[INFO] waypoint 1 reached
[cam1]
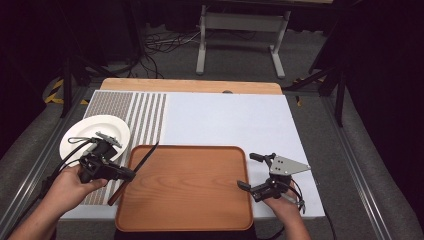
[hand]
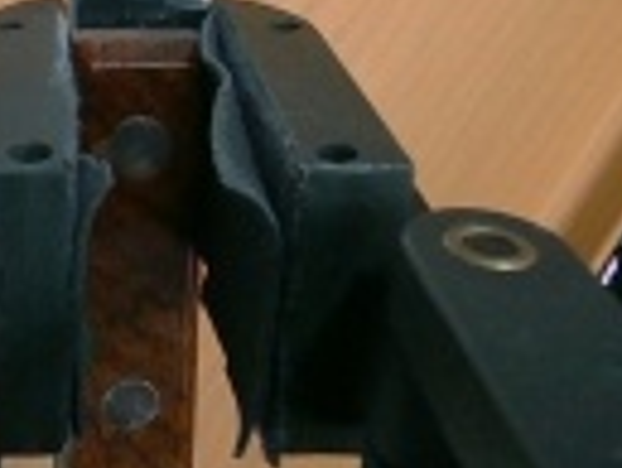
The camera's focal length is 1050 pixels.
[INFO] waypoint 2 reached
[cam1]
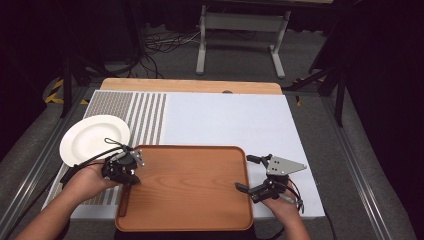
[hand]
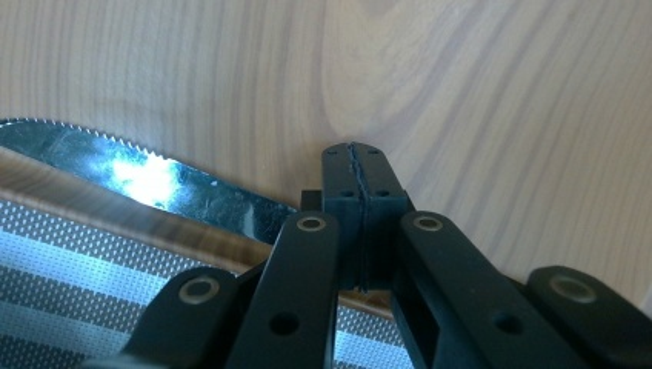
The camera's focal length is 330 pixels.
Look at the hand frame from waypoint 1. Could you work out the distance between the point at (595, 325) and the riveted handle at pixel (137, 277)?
1.6 inches.
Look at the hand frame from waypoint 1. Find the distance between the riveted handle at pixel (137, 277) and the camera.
3.8 inches.
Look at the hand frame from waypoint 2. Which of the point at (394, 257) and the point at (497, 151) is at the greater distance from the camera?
The point at (497, 151).
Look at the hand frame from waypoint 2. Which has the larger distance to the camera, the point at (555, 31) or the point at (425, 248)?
The point at (555, 31).
